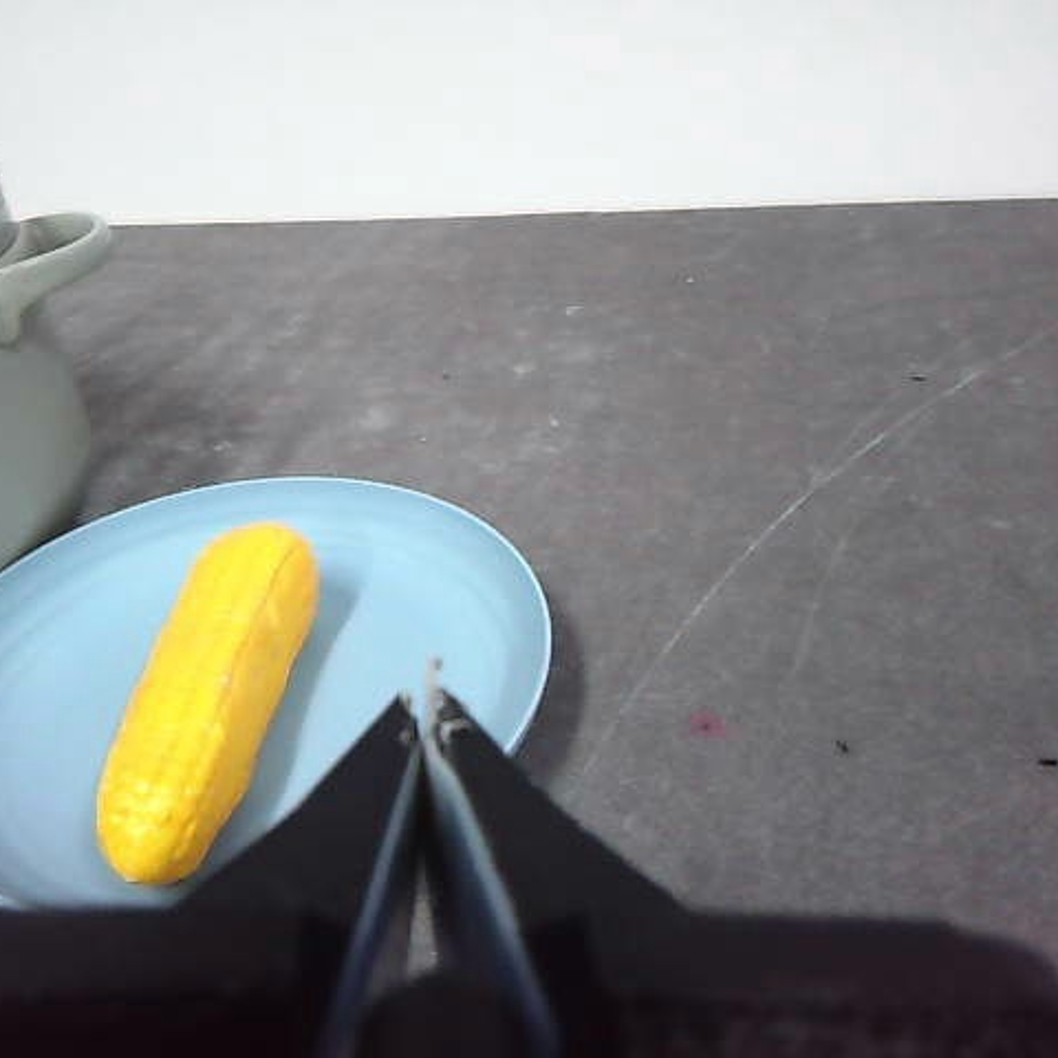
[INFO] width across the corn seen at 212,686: 3.9 cm
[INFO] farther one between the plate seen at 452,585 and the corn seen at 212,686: the plate
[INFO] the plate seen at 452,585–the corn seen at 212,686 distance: 10.6 cm
